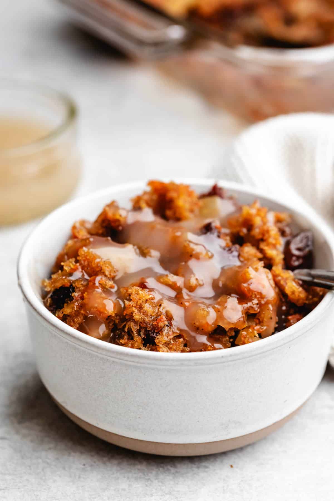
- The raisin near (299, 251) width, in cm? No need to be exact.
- 1 centimeter
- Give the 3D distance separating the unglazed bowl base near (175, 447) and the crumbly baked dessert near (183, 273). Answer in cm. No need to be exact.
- 6 centimeters
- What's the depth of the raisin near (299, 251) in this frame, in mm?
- 351 millimeters
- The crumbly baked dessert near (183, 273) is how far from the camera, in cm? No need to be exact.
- 32 centimeters
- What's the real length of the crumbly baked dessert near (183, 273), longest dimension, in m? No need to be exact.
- 0.09 meters
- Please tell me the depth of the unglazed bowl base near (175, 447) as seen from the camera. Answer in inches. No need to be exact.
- 13 inches
